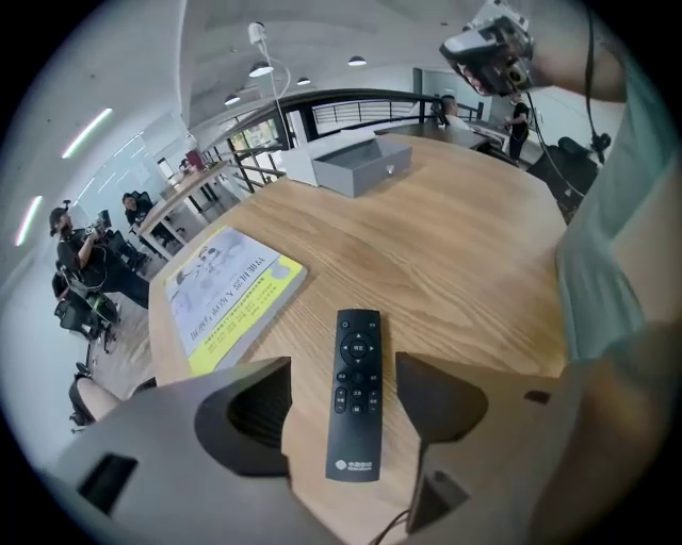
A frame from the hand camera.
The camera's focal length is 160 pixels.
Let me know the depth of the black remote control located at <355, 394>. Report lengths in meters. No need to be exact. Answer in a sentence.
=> The distance from the camera to the black remote control located at <355, 394> is 0.11 m.
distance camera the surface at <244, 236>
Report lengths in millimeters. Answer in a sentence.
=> The surface at <244, 236> appears at a camera distance of 262 mm.
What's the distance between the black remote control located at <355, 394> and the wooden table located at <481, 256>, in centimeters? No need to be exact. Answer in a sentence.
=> The estimated distance from the wooden table located at <481, 256> to the black remote control located at <355, 394> is 24 cm.
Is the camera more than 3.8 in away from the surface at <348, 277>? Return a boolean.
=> true
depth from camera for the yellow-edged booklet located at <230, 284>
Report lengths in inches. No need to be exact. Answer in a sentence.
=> Along the camera's viewing axis, the yellow-edged booklet located at <230, 284> is 8 in out.
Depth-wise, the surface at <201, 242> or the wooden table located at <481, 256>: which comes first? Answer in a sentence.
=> Of the two, the surface at <201, 242> and the wooden table located at <481, 256>, the one nearest the camera is the wooden table located at <481, 256>.
